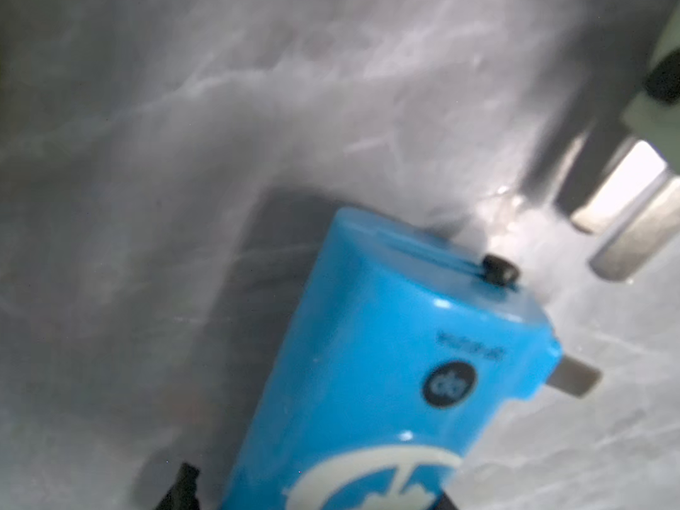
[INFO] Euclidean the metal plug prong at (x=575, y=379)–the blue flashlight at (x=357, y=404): 5.8 cm
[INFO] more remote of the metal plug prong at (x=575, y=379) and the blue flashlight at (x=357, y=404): the metal plug prong
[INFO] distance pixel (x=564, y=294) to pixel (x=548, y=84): 3.8 cm
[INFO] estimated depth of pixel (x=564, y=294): 8.6 cm
